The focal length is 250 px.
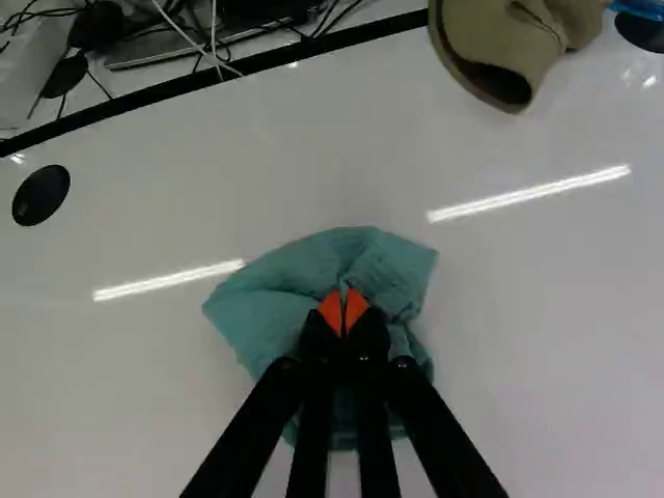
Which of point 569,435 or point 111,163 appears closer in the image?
point 569,435

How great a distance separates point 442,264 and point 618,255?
0.491ft

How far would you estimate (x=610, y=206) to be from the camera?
0.720ft

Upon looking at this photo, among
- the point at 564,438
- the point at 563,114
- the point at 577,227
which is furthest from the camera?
the point at 563,114

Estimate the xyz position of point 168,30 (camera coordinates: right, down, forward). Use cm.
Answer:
(-24.7, -32.7, 34.5)

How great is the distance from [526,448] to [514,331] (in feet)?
0.271

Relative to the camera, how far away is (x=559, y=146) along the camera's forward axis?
0.798 ft

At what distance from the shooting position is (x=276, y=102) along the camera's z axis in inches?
11.86

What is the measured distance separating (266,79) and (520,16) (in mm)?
306

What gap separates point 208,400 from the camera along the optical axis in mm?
207

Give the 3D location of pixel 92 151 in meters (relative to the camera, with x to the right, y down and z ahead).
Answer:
(-0.315, -0.135, 0.308)

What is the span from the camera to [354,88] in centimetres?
29.6

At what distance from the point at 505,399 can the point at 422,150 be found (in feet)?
0.775

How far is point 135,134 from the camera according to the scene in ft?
1.014

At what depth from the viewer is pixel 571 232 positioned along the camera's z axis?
8.54 inches

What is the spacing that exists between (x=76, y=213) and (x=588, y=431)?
532 mm

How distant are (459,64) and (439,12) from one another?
9.2cm

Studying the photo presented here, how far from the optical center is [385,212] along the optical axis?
24.3 cm

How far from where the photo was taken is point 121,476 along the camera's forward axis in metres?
0.195

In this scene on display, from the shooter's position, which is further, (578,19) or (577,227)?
(578,19)

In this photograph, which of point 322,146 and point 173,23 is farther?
point 173,23

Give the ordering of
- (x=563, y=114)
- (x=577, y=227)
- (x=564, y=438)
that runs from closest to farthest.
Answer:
(x=564, y=438) < (x=577, y=227) < (x=563, y=114)

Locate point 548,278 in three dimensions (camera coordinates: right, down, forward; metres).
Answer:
(0.176, 0.017, 0.208)
